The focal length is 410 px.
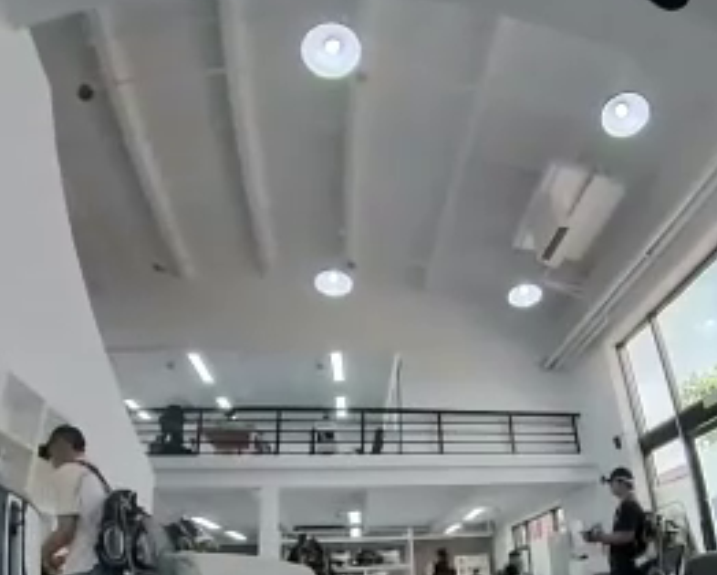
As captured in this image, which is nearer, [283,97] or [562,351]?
[283,97]

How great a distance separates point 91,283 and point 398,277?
5.011 m

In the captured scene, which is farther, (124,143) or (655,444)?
(124,143)

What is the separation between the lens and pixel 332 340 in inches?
260.44

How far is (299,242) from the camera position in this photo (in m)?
6.679

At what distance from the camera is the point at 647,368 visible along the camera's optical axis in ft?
15.807

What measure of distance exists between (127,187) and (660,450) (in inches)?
316.68

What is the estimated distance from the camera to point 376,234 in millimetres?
6295

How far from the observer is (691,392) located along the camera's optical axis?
12.747ft

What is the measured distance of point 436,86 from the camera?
4677mm

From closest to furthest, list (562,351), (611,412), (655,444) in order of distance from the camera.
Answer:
(655,444) < (611,412) < (562,351)

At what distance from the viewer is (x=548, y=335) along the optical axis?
263.39 inches

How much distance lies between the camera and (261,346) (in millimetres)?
6580

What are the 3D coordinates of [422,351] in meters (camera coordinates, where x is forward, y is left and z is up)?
(6.525, -1.004, -0.995)

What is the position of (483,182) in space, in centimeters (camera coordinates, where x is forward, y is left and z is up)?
(532.1, -151.5, 139.7)

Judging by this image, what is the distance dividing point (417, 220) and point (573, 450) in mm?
4259

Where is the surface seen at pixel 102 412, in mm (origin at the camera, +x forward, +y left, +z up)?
(3217, 2163, -868)

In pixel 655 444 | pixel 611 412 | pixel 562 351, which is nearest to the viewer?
pixel 655 444

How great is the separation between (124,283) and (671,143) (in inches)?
321.28

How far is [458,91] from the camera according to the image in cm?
467.6

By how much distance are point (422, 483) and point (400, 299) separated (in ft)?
9.948

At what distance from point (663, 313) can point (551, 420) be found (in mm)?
2411
